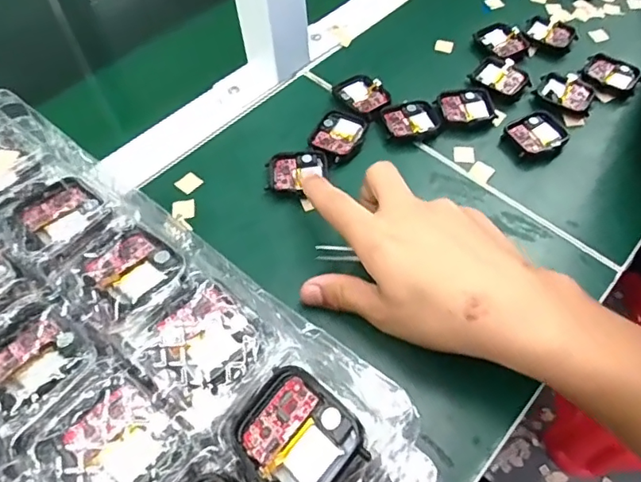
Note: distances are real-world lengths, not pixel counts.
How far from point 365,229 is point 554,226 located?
15.2 centimetres

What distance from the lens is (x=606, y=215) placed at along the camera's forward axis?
37.6 cm

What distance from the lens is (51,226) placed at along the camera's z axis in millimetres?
281

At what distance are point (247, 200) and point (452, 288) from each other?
0.583 feet

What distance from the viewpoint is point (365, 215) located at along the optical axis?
32.2cm

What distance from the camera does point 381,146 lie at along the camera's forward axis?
409mm

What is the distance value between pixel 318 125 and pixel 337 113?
20mm

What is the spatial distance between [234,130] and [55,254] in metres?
0.204

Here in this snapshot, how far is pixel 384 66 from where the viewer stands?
0.469 meters

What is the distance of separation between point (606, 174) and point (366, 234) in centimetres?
21.8

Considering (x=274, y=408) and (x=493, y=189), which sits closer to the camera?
(x=274, y=408)

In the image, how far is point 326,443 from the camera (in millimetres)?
194

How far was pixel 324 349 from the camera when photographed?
23.1 centimetres

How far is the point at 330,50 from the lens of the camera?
48.4cm

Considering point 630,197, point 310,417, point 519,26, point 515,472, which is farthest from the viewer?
point 515,472

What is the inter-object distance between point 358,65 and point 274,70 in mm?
78

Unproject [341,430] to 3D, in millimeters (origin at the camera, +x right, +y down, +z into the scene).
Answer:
(7, 66, 192)

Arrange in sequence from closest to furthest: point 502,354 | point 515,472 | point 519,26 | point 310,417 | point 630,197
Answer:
point 310,417 < point 502,354 < point 630,197 < point 519,26 < point 515,472

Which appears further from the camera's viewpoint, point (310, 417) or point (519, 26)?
point (519, 26)

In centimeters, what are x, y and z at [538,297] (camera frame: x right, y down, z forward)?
(10.9, 2.8, 26.5)

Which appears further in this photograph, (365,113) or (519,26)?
(519,26)

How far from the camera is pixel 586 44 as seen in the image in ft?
1.547

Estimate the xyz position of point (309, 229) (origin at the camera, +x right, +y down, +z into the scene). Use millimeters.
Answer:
(-7, -8, 378)
